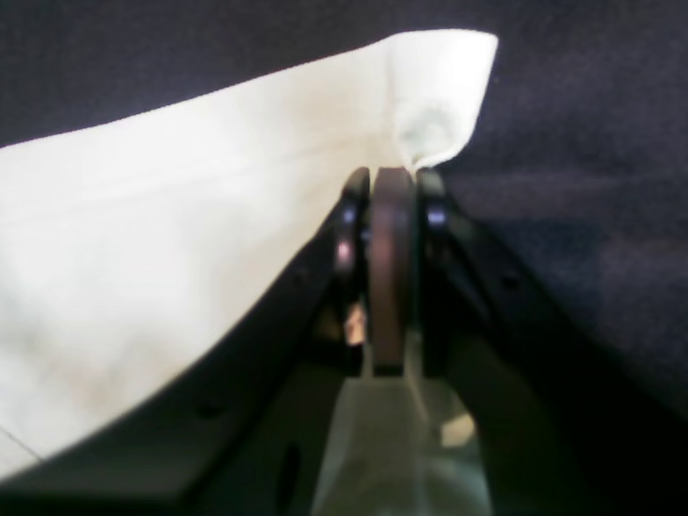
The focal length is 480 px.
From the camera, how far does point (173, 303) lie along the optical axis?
139 millimetres

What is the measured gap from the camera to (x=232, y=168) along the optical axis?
0.130 metres

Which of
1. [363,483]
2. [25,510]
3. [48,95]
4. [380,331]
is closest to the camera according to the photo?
[25,510]

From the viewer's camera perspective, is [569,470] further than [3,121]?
No

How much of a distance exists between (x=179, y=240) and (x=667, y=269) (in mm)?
123

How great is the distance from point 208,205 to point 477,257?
7.9 centimetres

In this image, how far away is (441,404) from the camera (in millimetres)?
109

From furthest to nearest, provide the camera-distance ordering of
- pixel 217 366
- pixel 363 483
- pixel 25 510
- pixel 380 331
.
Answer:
pixel 363 483, pixel 380 331, pixel 217 366, pixel 25 510

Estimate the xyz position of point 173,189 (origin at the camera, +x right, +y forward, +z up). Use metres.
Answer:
(-0.045, 0.136, 0.018)

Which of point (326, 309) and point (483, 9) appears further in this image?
point (483, 9)

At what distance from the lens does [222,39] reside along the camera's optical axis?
0.136m

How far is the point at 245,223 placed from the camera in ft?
0.425

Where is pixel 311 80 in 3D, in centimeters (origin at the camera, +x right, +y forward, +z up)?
(-0.8, 12.7, 4.7)

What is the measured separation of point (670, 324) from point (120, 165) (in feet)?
0.489

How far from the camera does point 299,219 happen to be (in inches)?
4.87

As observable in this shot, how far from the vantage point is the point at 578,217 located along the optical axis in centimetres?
10.6

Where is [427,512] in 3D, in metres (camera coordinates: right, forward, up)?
(0.020, 0.116, -0.061)

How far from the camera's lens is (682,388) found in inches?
4.06

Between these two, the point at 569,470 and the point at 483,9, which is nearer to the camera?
the point at 569,470

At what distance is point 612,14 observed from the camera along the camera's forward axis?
10.0cm

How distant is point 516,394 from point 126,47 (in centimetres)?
14.2

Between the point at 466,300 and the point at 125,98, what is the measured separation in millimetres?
121

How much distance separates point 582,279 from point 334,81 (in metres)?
0.079
